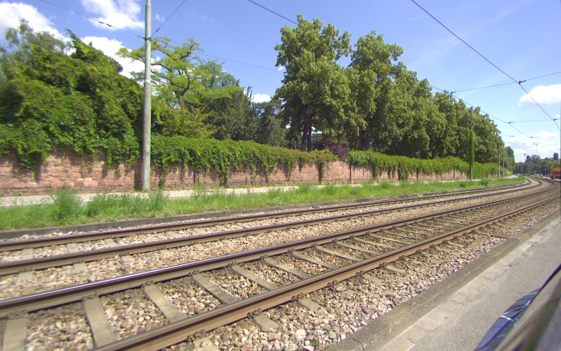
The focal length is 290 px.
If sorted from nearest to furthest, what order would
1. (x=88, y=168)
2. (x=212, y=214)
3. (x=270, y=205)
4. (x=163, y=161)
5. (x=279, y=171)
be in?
(x=212, y=214), (x=270, y=205), (x=88, y=168), (x=163, y=161), (x=279, y=171)

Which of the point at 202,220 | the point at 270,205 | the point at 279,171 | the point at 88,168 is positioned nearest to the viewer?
the point at 202,220

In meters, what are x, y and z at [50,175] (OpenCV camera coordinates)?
(-8.79, 0.14, 11.29)

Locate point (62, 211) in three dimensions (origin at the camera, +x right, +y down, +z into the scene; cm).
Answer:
(-497, 89, 674)

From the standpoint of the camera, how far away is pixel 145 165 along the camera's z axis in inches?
515

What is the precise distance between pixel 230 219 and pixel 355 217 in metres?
3.99

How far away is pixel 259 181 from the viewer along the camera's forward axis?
18.5 metres

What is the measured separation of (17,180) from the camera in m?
10.6

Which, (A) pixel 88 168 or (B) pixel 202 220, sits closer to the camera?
(B) pixel 202 220

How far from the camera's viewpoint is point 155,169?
45.9 feet

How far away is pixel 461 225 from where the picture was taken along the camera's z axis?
8.36m

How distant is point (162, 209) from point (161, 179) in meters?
6.20

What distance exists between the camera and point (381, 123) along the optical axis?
1330 inches

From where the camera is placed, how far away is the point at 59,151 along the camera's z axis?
37.6 feet

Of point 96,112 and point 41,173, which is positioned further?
point 96,112

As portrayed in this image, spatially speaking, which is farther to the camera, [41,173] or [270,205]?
[41,173]

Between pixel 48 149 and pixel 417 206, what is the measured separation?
48.7 feet

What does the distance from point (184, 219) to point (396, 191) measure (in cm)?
1255

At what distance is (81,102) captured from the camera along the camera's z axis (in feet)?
38.3

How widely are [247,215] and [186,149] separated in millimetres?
7125

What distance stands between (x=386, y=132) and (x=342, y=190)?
22864 millimetres

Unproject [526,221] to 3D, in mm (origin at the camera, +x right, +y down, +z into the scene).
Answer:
(7641, 1453, 8875)

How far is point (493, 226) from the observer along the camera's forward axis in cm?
815
